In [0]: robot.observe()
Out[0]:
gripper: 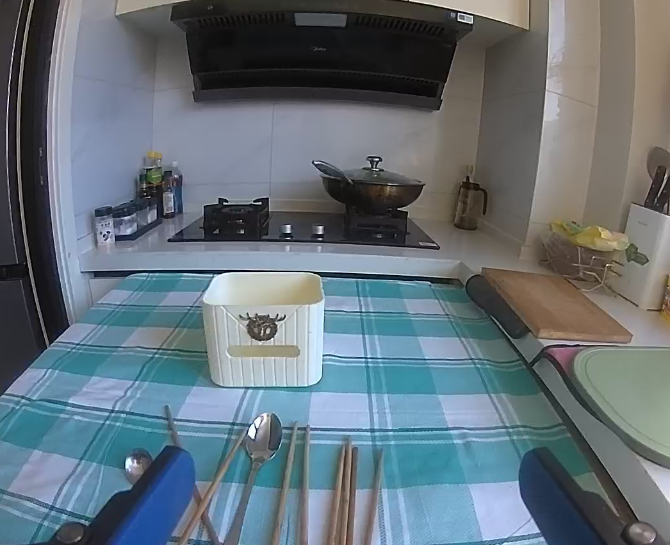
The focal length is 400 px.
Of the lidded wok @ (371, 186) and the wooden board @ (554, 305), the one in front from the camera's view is the wooden board.
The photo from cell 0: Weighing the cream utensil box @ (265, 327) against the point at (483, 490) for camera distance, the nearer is the point at (483, 490).
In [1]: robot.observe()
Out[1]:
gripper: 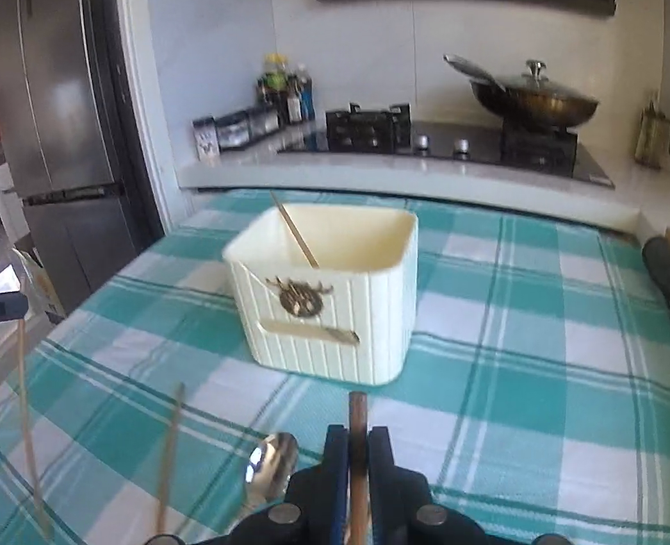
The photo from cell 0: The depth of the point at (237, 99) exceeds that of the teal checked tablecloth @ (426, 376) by 790 millimeters.
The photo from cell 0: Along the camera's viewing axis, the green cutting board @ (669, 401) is 371 millimeters out.
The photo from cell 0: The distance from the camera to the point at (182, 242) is 1029 millimeters.
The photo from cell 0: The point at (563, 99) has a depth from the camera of 911 millimeters.
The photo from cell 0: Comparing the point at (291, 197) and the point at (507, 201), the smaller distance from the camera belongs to the point at (507, 201).
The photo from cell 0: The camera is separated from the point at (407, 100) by 1292 millimeters.
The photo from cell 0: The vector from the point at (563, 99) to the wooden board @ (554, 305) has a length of 660 millimeters.
